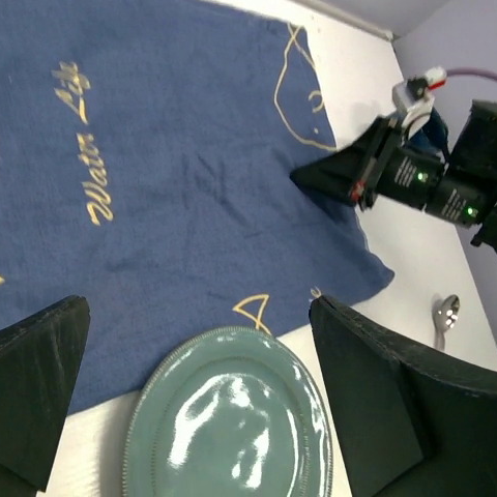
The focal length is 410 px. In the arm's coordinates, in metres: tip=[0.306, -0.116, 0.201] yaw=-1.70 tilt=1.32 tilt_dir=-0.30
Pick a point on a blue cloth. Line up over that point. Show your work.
Blue cloth: at (98, 150)
Going straight down, the gripper lands at: (66, 354)
Offset right in the picture ≈ 0.001 m
Offset up in the picture ≈ 0.170 m
Picture right, in the arm's axes = (cos(yaw), sin(yaw)) = (cos(-1.70), sin(-1.70)) = (-0.129, -0.992)
Picture up, in the arm's axes = (-sin(yaw), cos(yaw)) = (0.992, -0.129)
Move = offset right × picture right + offset up × picture up = 0.001 × (-0.129, -0.992) + 0.170 × (0.992, -0.129) = (0.169, -0.023) m
Target = tip + move = (0.306, -0.116) + (0.169, -0.023) = (0.475, -0.139) m
Length of the move = √(0.169² + (-0.023)²) = 0.171 m
Lined up to begin with (within 0.02 m)? 0.171 ≥ 0.02, so no
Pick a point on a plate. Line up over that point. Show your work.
Plate: at (229, 421)
Going straight down, the gripper lands at: (66, 354)
Offset right in the picture ≈ 0.147 m
Offset up in the picture ≈ -0.046 m
Picture right, in the arm's axes = (cos(yaw), sin(yaw)) = (cos(-1.70), sin(-1.70)) = (-0.129, -0.992)
Picture up, in the arm's axes = (-sin(yaw), cos(yaw)) = (0.992, -0.129)
Move = offset right × picture right + offset up × picture up = 0.147 × (-0.129, -0.992) + (-0.046) × (0.992, -0.129) = (-0.065, -0.140) m
Target = tip + move = (0.306, -0.116) + (-0.065, -0.140) = (0.241, -0.256) m
Length of the move = √((-0.065)² + (-0.140)²) = 0.154 m
Lined up to begin with (within 0.02 m)? 0.154 ≥ 0.02, so no
